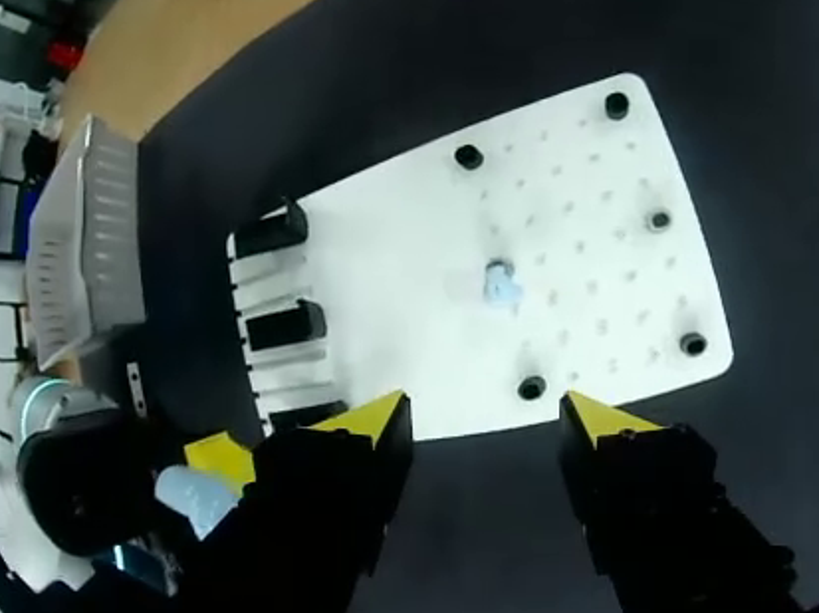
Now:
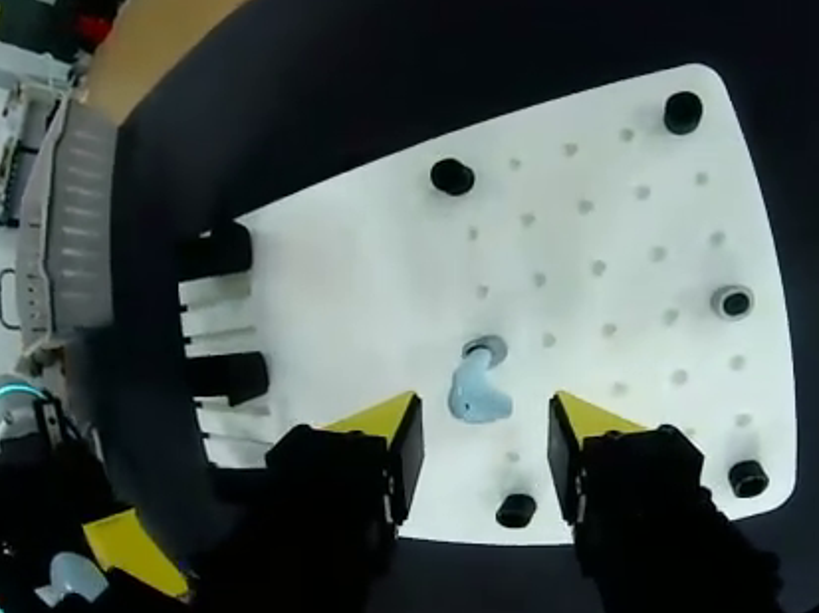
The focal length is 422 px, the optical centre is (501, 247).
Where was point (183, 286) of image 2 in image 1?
[234, 267]
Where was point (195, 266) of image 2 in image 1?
[252, 245]
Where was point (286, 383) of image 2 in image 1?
[341, 325]
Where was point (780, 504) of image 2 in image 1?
[723, 372]
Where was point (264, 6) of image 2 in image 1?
[290, 35]
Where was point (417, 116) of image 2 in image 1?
[436, 119]
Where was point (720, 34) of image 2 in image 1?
[643, 50]
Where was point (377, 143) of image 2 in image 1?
[407, 139]
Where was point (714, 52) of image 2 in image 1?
[639, 63]
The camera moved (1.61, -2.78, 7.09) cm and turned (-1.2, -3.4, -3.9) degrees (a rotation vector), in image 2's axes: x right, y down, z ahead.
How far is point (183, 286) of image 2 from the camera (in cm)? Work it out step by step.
In image 1: (234, 267)
Lens distortion: too large to triangulate
Depth by eye ≈ 20.4 cm
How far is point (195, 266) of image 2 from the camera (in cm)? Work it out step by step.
In image 1: (252, 245)
Lens distortion: too large to triangulate
Depth by eye ≈ 17.0 cm
